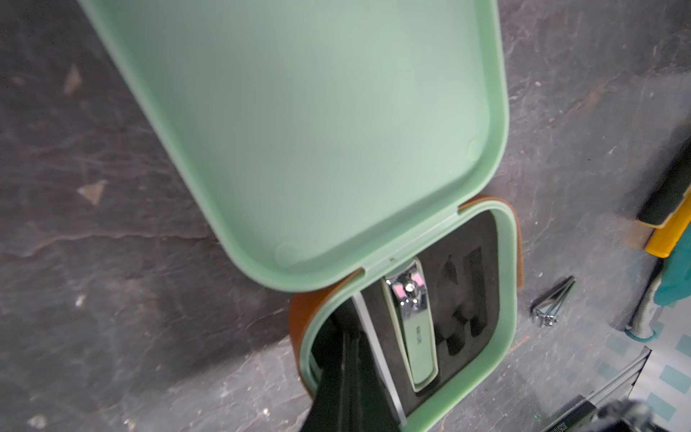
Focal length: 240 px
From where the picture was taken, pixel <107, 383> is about 3.0 inches away.
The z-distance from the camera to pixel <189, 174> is 2.6 inches.
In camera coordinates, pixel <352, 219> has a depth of 3.3 inches.
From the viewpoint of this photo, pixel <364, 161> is 3.2 inches away.
